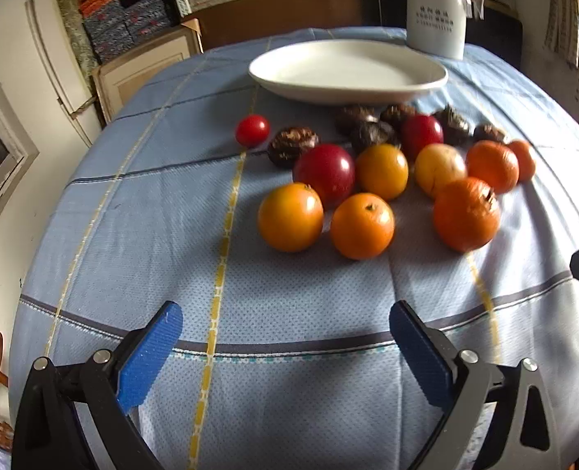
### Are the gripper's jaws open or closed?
Open.

### The spot at <170, 425> — depth (m)?
About 0.097 m from the camera.

### So how far away from us is the pale yellow fruit located at <440, 168> in this picture (m)?
The pale yellow fruit located at <440, 168> sits about 0.144 m away.

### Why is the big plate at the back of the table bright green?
It isn't green; it's white.

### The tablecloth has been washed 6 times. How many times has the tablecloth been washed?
The tablecloth has been washed 6 times.

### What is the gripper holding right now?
Nothing.

